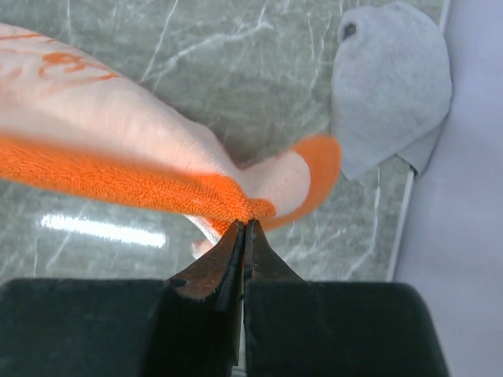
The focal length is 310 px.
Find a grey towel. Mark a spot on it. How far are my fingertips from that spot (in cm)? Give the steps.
Where the fingertips would meet: at (246, 225), depth ~ 14.9 cm
Grey towel: at (391, 86), depth ~ 41.3 cm
Forward = object depth - fingertip depth = 41.3 - 14.9 = 26.4 cm
Right of the fingertips ~ 18.5 cm
Down from the fingertips ~ -15.3 cm
Distance = sqrt(forward**2 + right**2 + down**2) = sqrt(26.4**2 + 18.5**2 + (-15.3)**2) = 35.7 cm
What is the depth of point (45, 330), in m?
0.031
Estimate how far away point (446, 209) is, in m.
0.394
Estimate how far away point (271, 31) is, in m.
0.438
